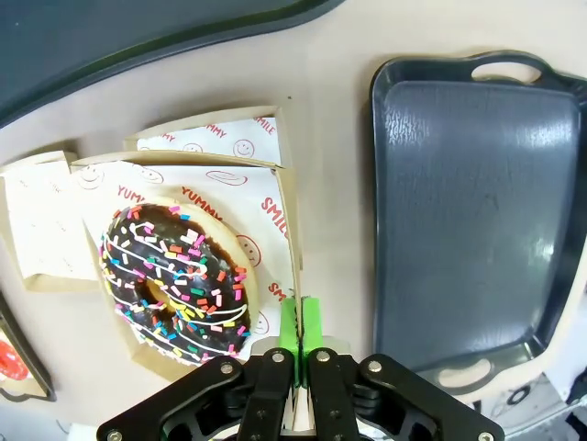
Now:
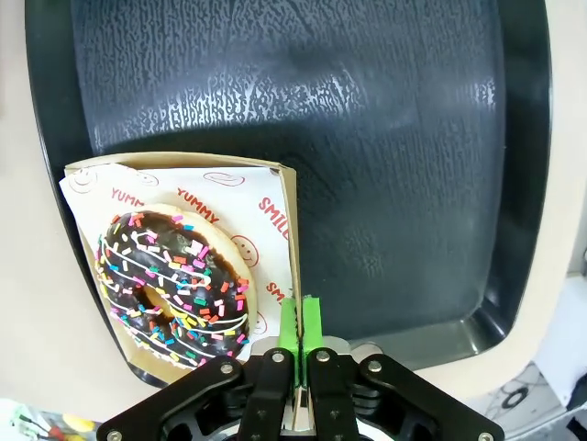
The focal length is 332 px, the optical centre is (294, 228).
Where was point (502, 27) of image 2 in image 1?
[569, 210]
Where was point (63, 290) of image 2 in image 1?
hidden
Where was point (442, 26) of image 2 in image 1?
[546, 216]
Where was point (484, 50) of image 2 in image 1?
[559, 223]
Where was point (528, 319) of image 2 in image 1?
[552, 338]
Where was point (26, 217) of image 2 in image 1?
hidden
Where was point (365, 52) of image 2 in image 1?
[516, 234]
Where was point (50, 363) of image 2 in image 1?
hidden
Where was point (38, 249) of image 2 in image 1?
hidden
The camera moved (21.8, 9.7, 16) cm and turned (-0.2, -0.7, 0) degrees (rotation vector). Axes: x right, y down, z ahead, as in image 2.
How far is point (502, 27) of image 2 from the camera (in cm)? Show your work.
In image 1: (569, 210)
Lens distortion: too large to triangulate
Depth by eye ≈ 14.4 cm
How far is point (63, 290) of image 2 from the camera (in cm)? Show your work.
In image 1: hidden, so can't triangulate
Depth by eye ≈ 21.6 cm
